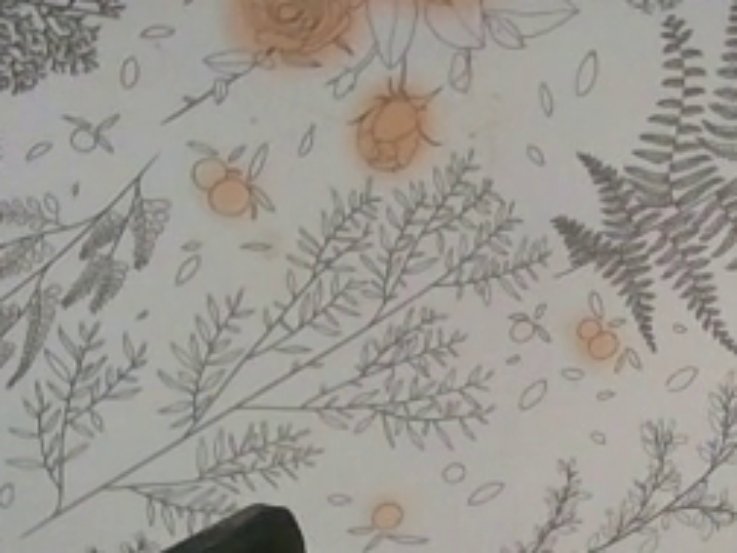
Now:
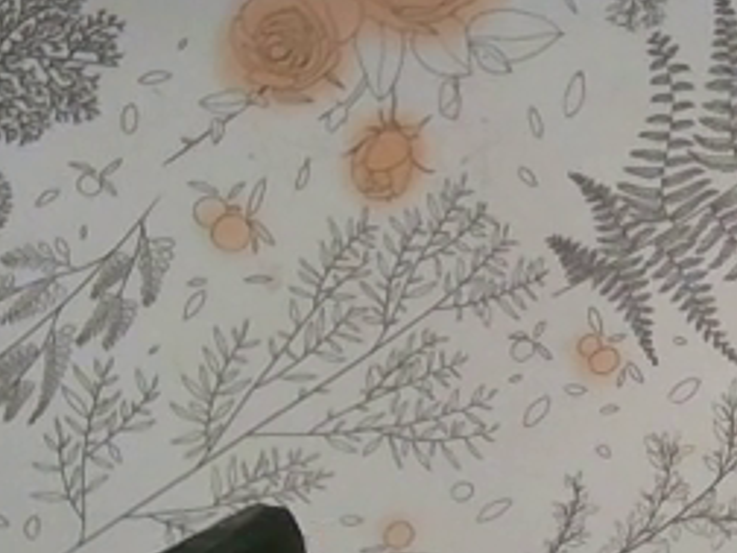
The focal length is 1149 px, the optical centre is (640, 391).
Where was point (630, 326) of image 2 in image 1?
[630, 311]
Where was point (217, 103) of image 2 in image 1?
[222, 63]
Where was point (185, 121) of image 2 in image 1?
[187, 79]
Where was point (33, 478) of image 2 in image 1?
[9, 444]
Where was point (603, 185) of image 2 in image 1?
[611, 168]
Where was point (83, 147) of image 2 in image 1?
[79, 100]
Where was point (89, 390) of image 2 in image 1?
[73, 354]
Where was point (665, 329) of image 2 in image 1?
[665, 316]
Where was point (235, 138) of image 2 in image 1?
[238, 100]
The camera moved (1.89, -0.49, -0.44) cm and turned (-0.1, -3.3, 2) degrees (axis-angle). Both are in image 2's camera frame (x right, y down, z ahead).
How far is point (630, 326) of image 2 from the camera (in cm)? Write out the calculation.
Same point in image 1: (630, 311)
Lens distortion: small
With the camera's turn undone = (630, 311) rotated by (0.1, 3.3, -2) degrees = (693, 308)
Disparity in x = 693 - 630 = 63 px
Pixels from centre = 693 - 640 = 53 px
Depth = (focal length * move right - pixels from centre * move ahead) / disparity = (1149 * 1.89 - 53 * (-0.44)) / 63 = (2171.61 - (-23.32)) / 63 = 2194.93 / 63 = 34.8 cm
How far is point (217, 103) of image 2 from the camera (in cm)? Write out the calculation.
Same point in image 1: (222, 63)
Lens distortion: small
With the camera's turn undone = (222, 63) rotated by (0.1, 3.3, -2) degrees = (284, 81)
Disparity in x = 284 - 217 = 67 px
Pixels from centre = 284 - 640 = -356 px
Depth = (focal length * move right - pixels from centre * move ahead) / disparity = (1149 * 1.89 - (-356) * (-0.44)) / 67 = (2171.61 - 156.64) / 67 = 2014.97 / 67 = 30.1 cm
